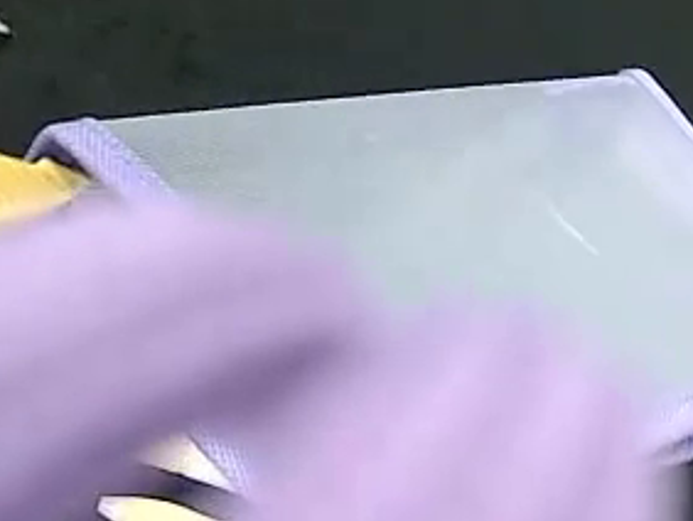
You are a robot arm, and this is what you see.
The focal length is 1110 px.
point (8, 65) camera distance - 0.32 metres
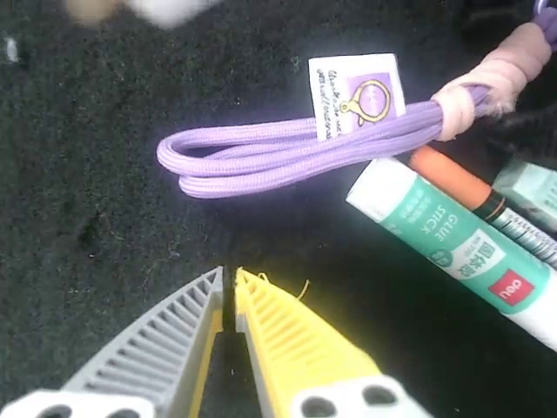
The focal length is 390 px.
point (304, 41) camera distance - 0.15 metres
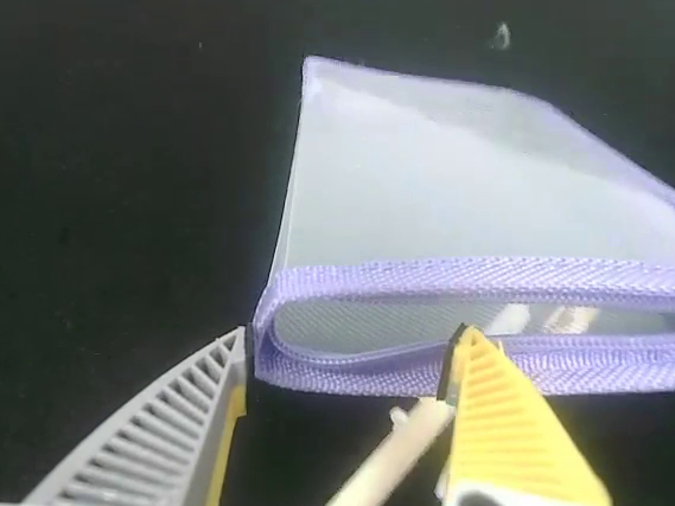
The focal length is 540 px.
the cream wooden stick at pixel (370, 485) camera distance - 0.19 metres
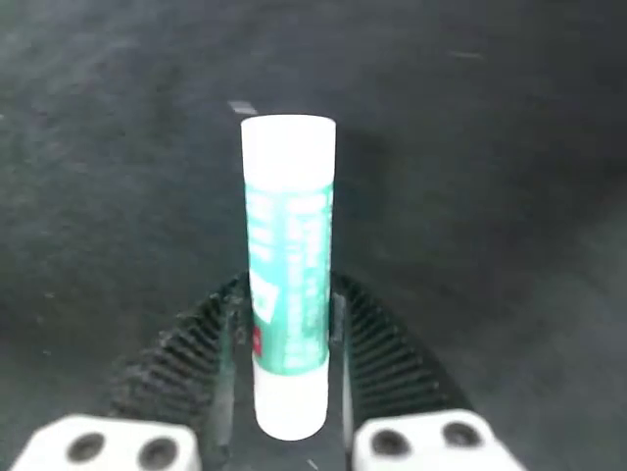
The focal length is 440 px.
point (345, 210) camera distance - 0.13 metres
